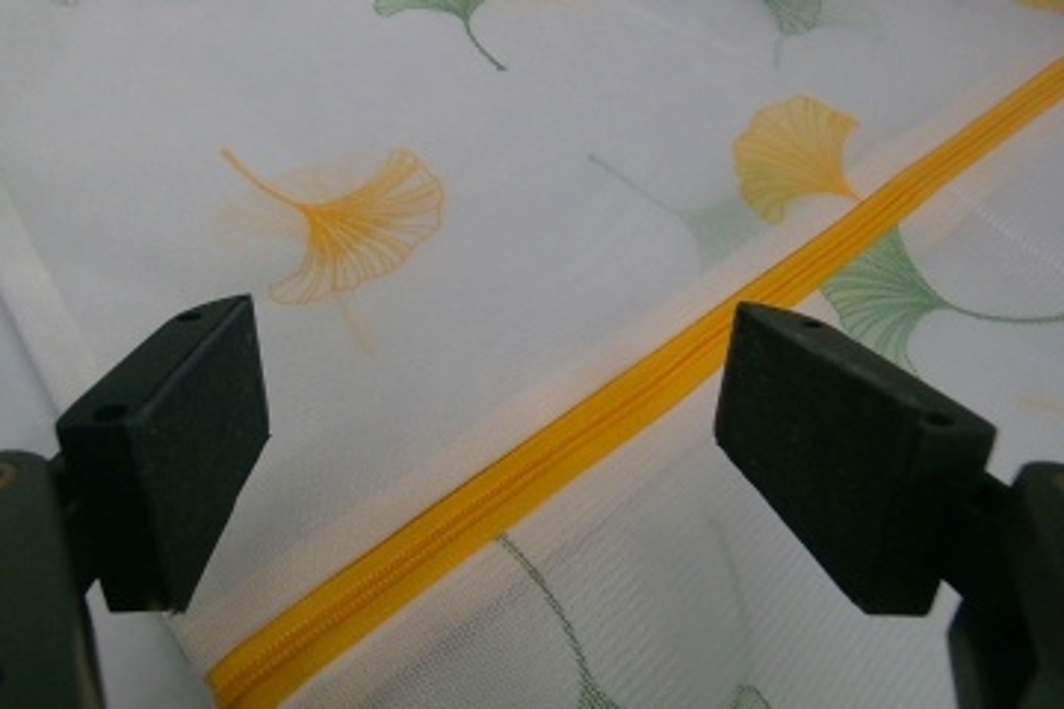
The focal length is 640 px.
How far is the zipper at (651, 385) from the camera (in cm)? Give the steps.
Actual span ≈ 1.2 cm
Opposite edges: (636, 365), (670, 410)
Span in the image = √((670 − 636)² + (410 − 365)²) = 56 px
Depth = focal length × actual span / span in the image = 640 × 1.2 / 56 = 13.7 cm
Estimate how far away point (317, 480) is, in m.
0.13
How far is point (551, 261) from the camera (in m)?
0.16
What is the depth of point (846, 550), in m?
0.08
